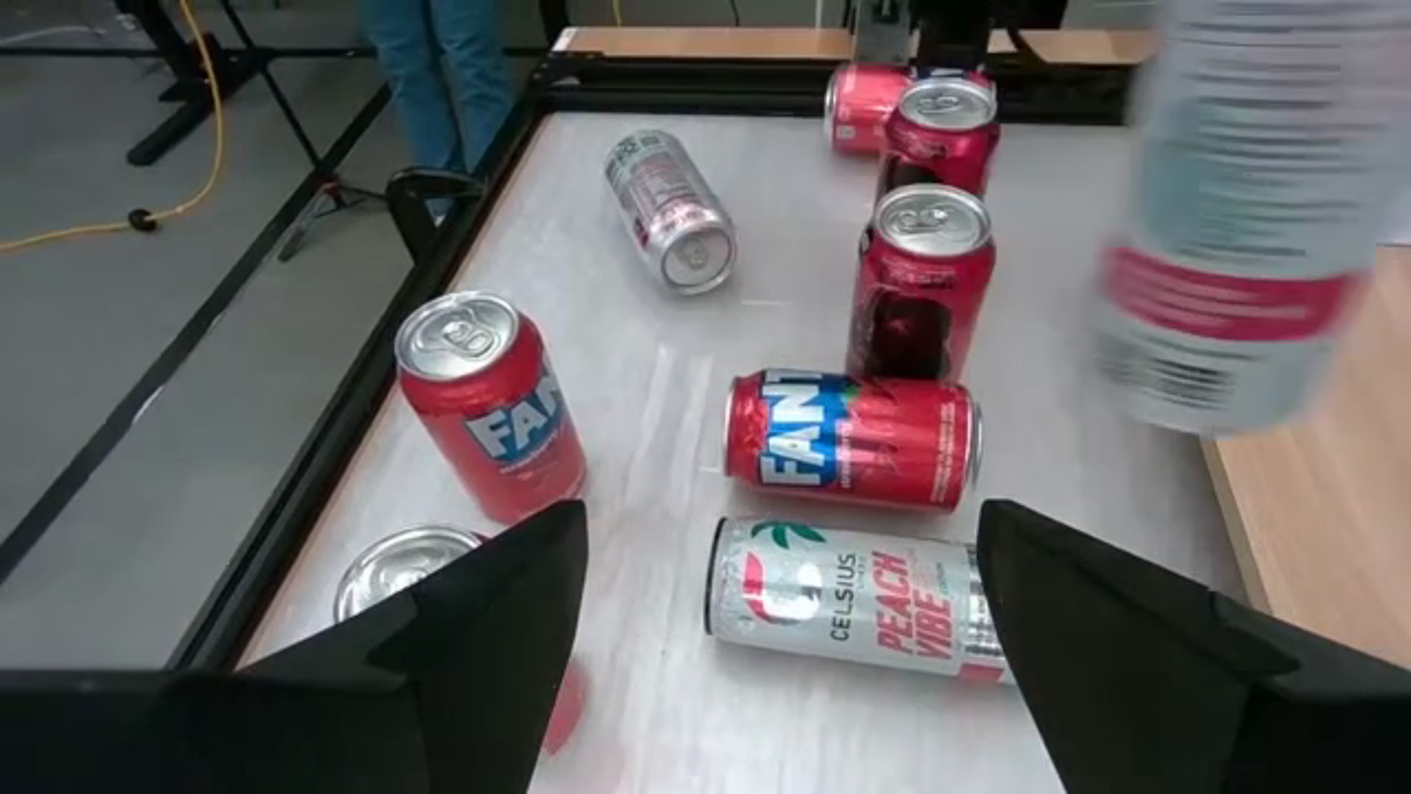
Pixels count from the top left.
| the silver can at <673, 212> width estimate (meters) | 0.058 |
